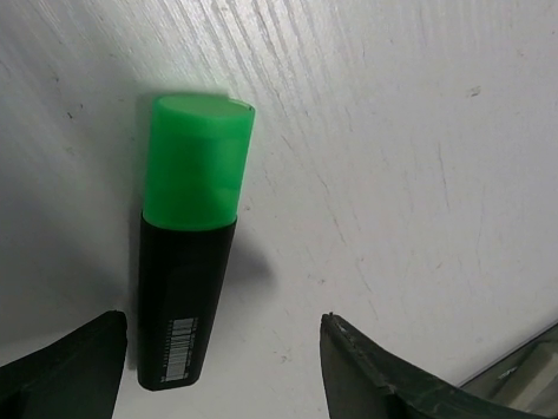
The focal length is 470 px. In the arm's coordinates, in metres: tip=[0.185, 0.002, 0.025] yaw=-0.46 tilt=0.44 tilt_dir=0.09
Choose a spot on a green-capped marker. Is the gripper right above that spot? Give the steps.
Green-capped marker: at (201, 131)
Where the gripper would land: (218, 317)
Error right in the picture ≈ -0.002 m
Error up in the picture ≈ 0.064 m
Picture right, in the arm's axes = (cos(yaw), sin(yaw)) = (cos(-0.46), sin(-0.46)) = (0.896, -0.444)
Picture up, in the arm's axes = (-sin(yaw), cos(yaw)) = (0.444, 0.896)
Move = error right * picture right + error up * picture up = -0.002 * (0.896, -0.444) + 0.064 * (0.444, 0.896) = (0.027, 0.058) m
Target = tip + move = (0.185, 0.002) + (0.027, 0.058) = (0.212, 0.060) m
Distance to move = sqrt(0.027^2 + 0.058^2) = 0.064 m
Lined up (within 0.02 m)? 0.064 >= 0.02, so no
